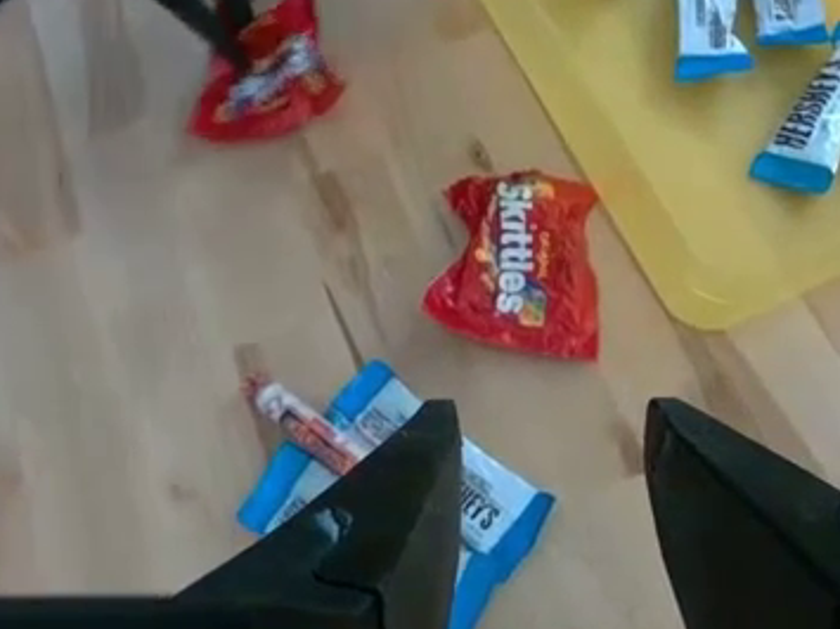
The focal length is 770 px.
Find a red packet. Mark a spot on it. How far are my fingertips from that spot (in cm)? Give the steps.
Where the fingertips would meet: pixel (575, 442), depth ≈ 10.9 cm
Red packet: pixel (259, 105), depth ≈ 35.0 cm
Forward = object depth − fingertip depth = 35.0 − 10.9 = 24.1 cm
Right of the fingertips ≈ -12.0 cm
Down from the fingertips ≈ -11.2 cm
Distance = √(forward² + right² + down²) = √(24.1² + (-12.0)² + (-11.2)²) = 29.2 cm
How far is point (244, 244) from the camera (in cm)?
32.8
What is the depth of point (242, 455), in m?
0.290
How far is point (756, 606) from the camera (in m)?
0.074
